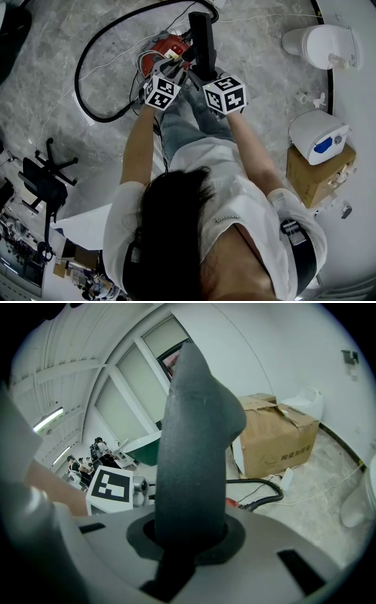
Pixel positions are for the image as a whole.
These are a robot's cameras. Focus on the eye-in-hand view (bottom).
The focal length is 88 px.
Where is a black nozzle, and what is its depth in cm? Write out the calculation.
Location: (195, 444)
Edges: (160, 440), (224, 454)
Span in pixels = sqrt((224 - 160)^2 + (454 - 440)^2) = 66 px
Real span ≈ 4.1 cm
Distance from the camera = focal length * real span / span in pixels = 88 * 4.1 / 66 = 5.5 cm
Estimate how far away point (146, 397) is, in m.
1.660
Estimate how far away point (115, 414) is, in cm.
200.1
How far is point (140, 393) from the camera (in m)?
1.623
